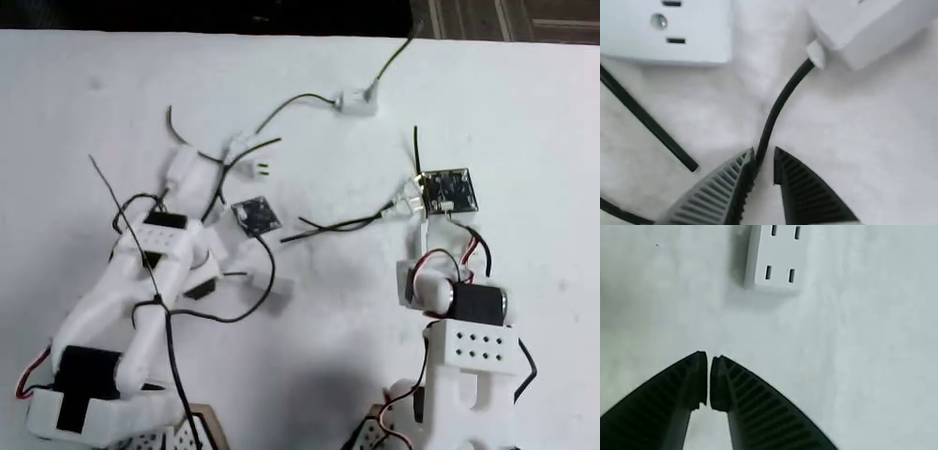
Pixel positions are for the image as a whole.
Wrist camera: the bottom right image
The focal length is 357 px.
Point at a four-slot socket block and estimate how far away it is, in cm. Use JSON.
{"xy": [776, 242], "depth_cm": 17.8}
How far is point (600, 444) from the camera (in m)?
0.087
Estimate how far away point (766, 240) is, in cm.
17.7
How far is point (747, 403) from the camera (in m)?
0.109
